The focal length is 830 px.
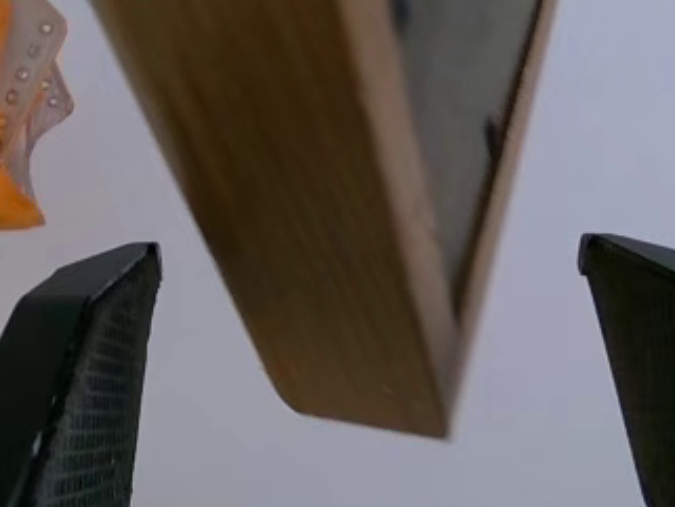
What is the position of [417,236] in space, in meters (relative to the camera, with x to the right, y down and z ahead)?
(0.009, -0.002, 0.089)

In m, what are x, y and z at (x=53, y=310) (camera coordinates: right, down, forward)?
(-0.027, 0.005, 0.077)

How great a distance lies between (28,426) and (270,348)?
1.76 inches

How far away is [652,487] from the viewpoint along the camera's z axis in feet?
0.298

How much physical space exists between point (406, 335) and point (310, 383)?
0.020 m

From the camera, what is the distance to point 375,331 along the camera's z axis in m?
0.098

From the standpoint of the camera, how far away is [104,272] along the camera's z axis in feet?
0.286

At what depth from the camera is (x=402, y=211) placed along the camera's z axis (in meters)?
0.084

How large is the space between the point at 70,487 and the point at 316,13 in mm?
44

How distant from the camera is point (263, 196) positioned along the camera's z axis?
8.4 cm

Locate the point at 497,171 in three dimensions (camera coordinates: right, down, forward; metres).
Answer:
(0.027, -0.014, 0.143)

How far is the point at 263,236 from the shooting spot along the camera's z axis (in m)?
0.088

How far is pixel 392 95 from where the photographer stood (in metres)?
0.082

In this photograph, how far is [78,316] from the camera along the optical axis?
0.251 ft

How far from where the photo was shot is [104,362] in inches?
3.11
